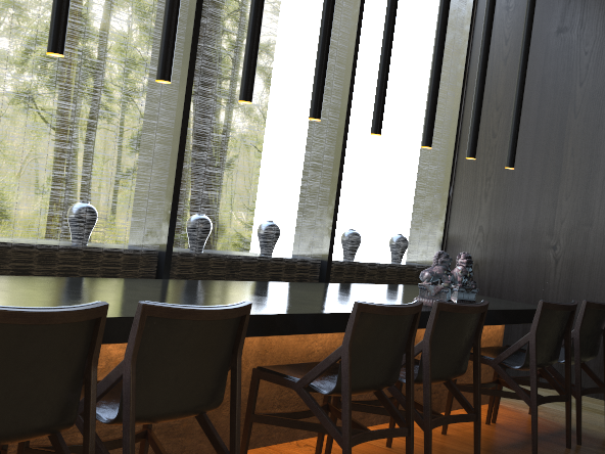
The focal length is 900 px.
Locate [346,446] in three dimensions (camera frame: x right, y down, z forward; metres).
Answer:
(0.17, 0.83, 3.43)

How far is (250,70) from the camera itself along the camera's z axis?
3.99 m

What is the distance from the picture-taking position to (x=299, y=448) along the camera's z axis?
171 inches

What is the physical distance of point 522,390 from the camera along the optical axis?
471 centimetres

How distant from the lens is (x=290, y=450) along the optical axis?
4301 mm

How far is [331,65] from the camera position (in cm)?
653

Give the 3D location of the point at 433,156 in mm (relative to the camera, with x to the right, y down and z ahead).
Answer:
(1122, -598, 7676)

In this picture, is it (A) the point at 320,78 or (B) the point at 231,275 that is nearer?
(A) the point at 320,78

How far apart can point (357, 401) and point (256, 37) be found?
1717 millimetres

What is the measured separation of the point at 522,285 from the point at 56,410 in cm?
518

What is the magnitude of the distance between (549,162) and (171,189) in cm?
322

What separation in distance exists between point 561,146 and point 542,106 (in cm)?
37

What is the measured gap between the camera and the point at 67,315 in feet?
7.85

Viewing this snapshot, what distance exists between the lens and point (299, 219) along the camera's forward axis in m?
6.63

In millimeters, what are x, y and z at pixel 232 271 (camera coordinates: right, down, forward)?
(-445, 285, 5828)

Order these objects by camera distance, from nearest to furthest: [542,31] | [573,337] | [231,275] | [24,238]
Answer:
1. [24,238]
2. [573,337]
3. [231,275]
4. [542,31]

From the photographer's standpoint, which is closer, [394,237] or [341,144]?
[341,144]

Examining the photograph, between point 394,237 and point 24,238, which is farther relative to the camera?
point 394,237

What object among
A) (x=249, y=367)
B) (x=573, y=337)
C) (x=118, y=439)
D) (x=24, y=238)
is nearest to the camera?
(x=118, y=439)

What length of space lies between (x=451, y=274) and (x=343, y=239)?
1.78 m

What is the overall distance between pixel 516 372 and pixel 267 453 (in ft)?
11.3

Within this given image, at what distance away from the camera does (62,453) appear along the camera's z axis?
263 cm

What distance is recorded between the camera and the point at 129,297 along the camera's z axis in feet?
12.3
